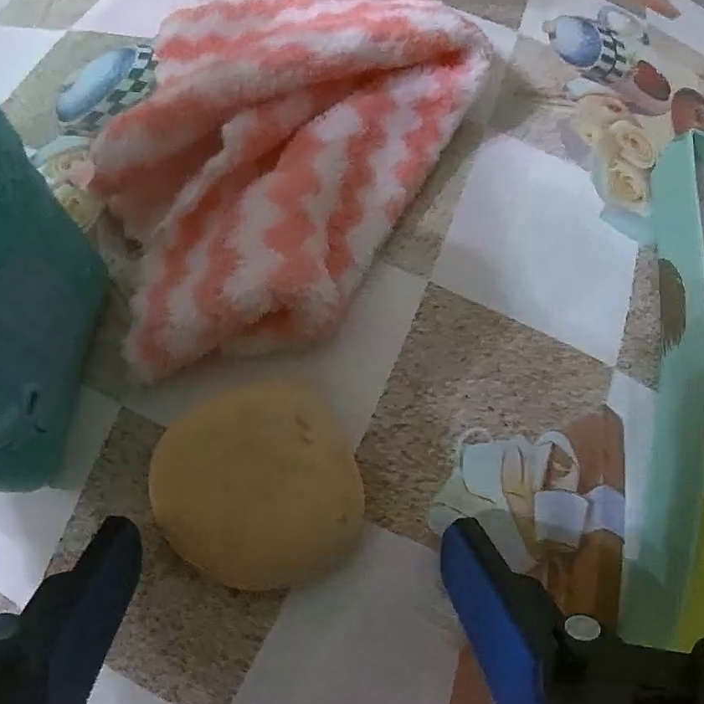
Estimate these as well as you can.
Would the tan soft ball near x=256, y=481 go between two walls 3 cm apart?
(1) Yes
(2) No
Answer:
2
Where along the depth axis is the tan soft ball near x=256, y=481, counting from the camera?
(1) 15.9 cm
(2) 10.9 cm
Answer:
2
At what distance from the camera does the pink-and-white zigzag cloth near x=298, y=118 appear?
(1) 12.4 cm
(2) 25.4 cm
Answer:
1
